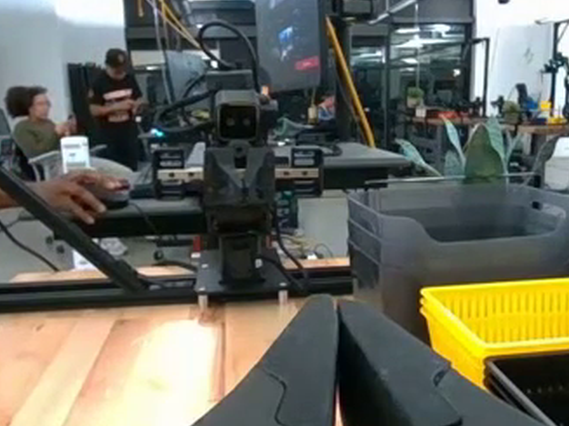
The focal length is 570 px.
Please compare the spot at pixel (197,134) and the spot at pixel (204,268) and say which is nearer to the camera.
spot at pixel (197,134)
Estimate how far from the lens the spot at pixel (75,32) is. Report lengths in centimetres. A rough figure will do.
479
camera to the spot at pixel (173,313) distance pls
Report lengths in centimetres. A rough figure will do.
72
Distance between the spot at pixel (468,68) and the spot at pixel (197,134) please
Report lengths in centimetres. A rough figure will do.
485
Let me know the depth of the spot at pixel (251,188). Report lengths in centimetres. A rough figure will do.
58
